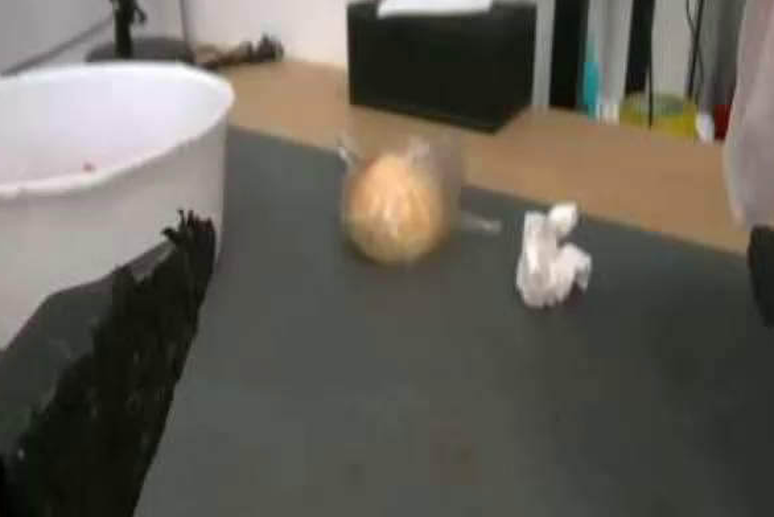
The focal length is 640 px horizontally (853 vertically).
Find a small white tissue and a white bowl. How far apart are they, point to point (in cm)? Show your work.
Small white tissue: pixel (555, 266), depth: about 44.5 cm
White bowl: pixel (4, 191), depth: about 33.8 cm
Difference in the image plane: about 31.5 cm
Depth difference = 44.5 - 33.8 = 10.7 cm
Distance = sqrt(difference in the image plane^2 + depth difference^2) = sqrt(31.5^2 + 10.7^2) = 33.3 cm
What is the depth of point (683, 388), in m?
0.384
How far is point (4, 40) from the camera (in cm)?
115.7
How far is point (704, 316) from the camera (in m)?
0.442
